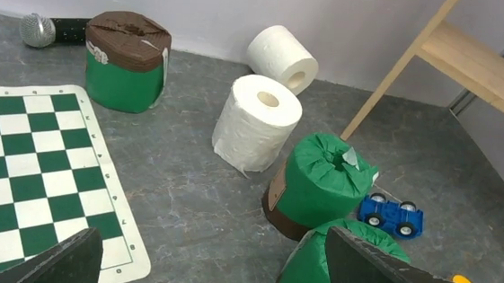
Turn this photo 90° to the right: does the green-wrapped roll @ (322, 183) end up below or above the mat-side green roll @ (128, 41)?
Below.
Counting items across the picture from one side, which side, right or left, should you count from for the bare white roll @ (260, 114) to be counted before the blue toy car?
Left.
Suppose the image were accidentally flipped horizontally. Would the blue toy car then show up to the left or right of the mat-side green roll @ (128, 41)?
Left.
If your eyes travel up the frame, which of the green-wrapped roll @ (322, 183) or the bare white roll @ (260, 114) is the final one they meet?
The bare white roll.
